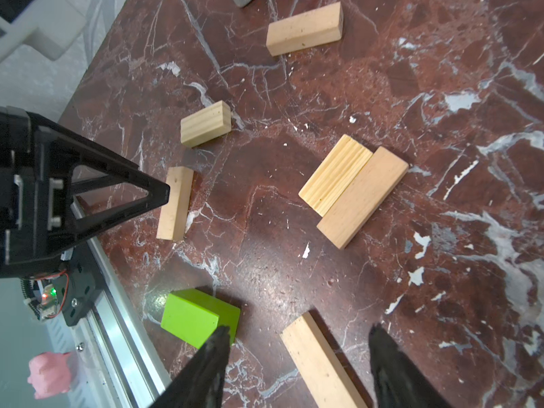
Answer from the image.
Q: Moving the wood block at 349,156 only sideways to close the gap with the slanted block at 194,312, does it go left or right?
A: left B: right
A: A: left
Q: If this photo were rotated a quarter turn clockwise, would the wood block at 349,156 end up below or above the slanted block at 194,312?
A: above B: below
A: B: below
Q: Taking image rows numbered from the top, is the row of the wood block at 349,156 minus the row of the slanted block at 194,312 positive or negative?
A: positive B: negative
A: B: negative
